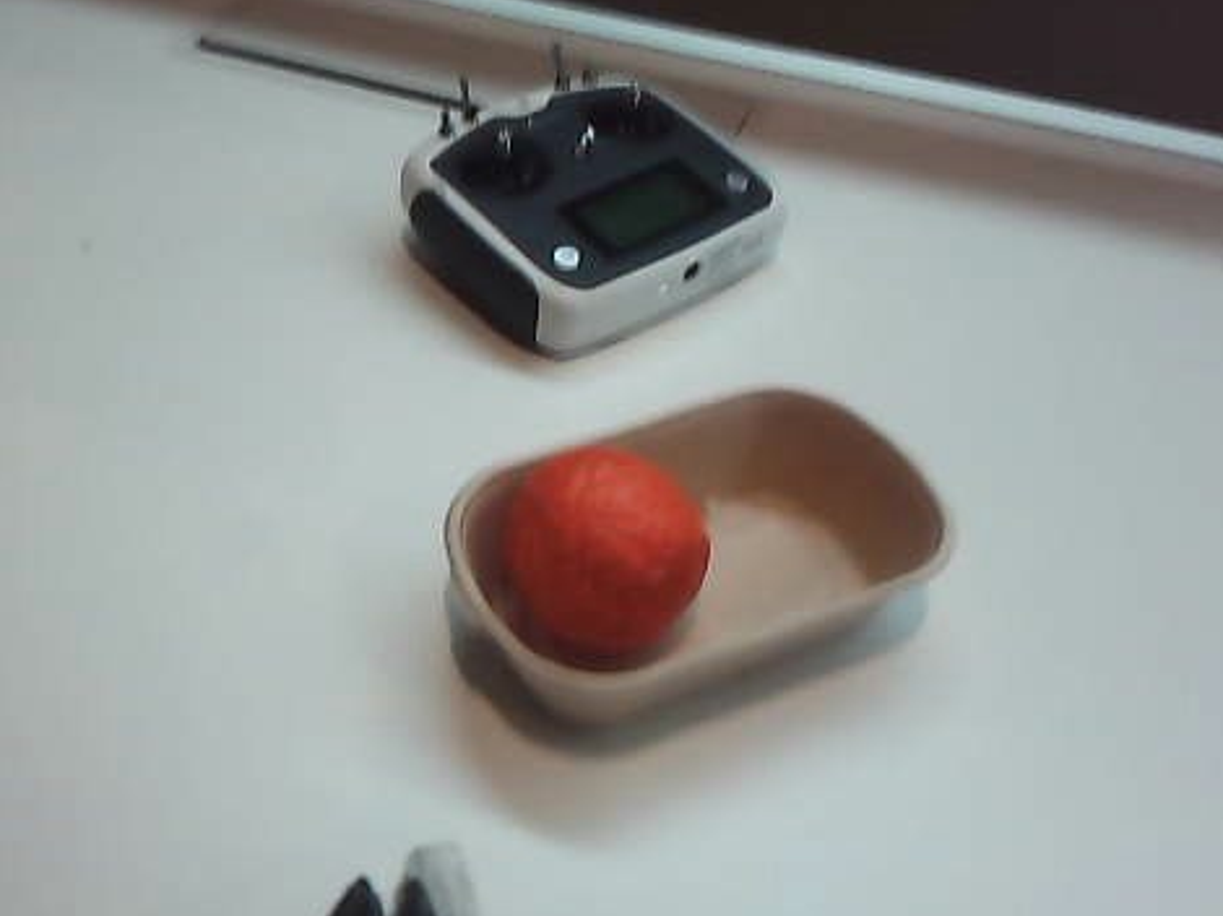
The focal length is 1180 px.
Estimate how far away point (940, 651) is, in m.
0.460
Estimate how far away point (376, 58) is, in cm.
80.3
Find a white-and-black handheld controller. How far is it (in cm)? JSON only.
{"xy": [581, 212], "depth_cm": 58.9}
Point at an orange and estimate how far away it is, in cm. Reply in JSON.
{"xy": [604, 534], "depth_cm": 40.6}
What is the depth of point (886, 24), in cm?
74.4
